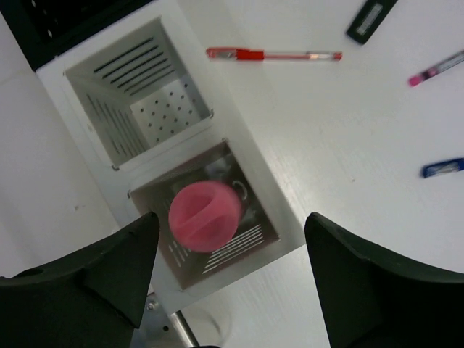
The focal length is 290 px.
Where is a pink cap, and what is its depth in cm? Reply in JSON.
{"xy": [205, 212], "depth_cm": 16.1}
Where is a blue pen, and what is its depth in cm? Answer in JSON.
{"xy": [444, 166], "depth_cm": 30.4}
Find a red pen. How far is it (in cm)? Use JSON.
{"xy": [233, 54], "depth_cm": 30.7}
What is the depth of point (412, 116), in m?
0.309
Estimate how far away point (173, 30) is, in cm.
18.6
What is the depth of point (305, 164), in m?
0.313
